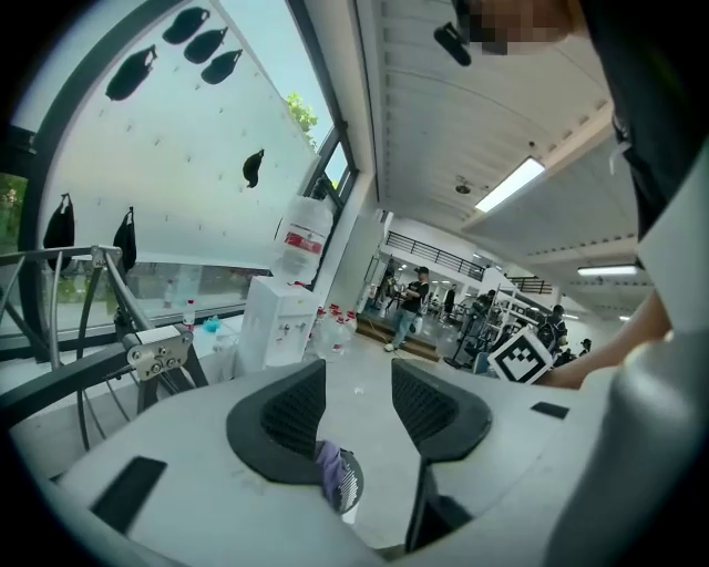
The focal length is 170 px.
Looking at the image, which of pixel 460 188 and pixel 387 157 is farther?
pixel 387 157

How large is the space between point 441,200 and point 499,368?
348.1 cm

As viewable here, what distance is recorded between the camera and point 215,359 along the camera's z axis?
702 mm

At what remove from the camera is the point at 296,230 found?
0.75m

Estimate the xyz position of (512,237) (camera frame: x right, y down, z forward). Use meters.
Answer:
(3.257, -0.941, 2.764)

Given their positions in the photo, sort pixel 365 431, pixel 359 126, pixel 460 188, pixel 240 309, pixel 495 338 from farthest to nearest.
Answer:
pixel 495 338 → pixel 460 188 → pixel 359 126 → pixel 240 309 → pixel 365 431

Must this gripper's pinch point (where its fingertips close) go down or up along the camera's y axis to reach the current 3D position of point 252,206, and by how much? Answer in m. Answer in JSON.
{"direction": "up", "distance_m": 0.596}

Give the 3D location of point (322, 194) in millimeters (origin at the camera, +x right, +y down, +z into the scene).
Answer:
(-203, -485, 855)

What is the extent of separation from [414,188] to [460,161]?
3.888 feet

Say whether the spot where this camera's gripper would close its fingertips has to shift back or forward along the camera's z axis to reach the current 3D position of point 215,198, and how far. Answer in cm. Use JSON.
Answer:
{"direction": "forward", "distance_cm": 62.7}

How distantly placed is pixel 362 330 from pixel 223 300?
235.1cm

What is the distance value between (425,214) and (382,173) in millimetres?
1407

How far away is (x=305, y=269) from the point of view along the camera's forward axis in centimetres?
81.9

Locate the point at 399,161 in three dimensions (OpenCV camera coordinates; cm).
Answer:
(62.3, -188.8, 224.6)

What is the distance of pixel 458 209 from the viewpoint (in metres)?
2.90

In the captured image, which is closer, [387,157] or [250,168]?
[250,168]

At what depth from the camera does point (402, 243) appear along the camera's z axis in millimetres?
4976

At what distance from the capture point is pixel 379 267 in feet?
8.79

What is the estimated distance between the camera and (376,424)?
1.07 meters

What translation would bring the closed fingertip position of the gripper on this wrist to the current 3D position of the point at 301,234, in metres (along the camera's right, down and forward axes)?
(-0.284, -0.281, 0.651)

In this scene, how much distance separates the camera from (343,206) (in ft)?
7.99

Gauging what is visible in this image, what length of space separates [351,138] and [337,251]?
5.080 ft

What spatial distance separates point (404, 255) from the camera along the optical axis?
4896mm

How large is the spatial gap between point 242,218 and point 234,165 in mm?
361

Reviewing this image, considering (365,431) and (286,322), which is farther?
(365,431)

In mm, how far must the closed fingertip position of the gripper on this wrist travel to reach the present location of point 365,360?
2215

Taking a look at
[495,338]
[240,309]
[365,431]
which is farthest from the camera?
[495,338]
